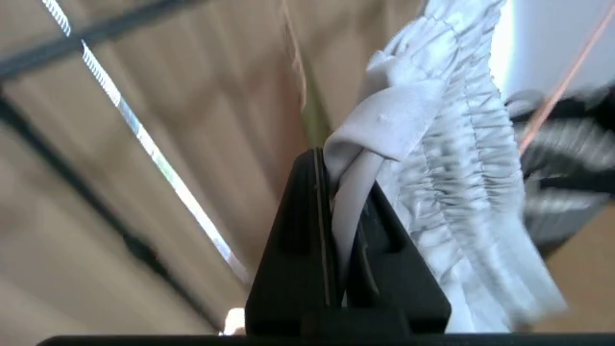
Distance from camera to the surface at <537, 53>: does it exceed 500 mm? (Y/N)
Y

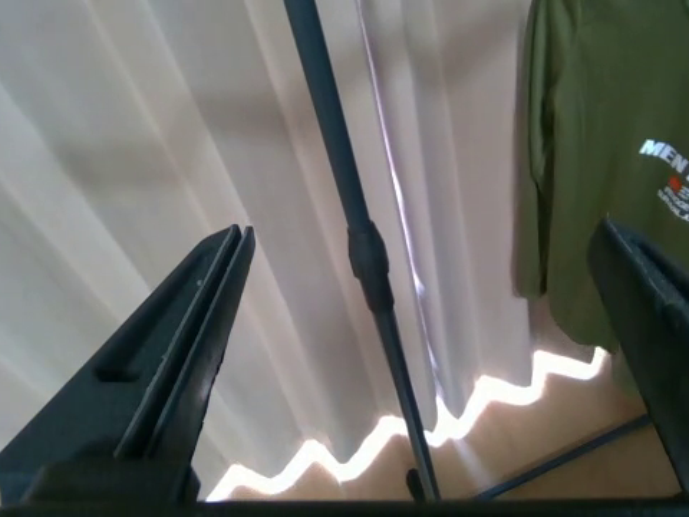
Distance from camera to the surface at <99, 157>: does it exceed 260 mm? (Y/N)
Y

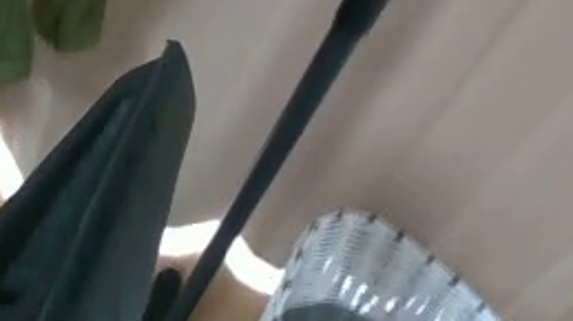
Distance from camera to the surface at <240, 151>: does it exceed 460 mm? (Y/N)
Y

